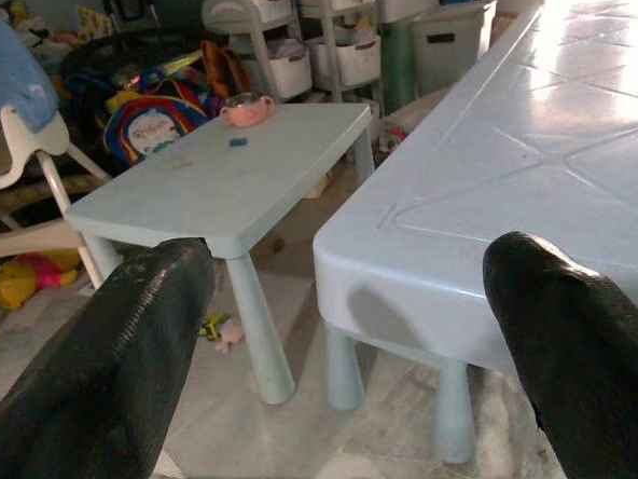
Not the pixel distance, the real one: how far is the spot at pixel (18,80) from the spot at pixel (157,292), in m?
1.336 m
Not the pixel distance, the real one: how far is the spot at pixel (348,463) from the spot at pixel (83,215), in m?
0.735 m
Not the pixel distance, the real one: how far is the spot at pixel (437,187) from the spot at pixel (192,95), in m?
1.348 m
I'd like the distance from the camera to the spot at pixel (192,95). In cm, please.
142.0 cm
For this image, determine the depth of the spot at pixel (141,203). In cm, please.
91.2 cm
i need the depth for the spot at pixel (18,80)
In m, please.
1.112 m
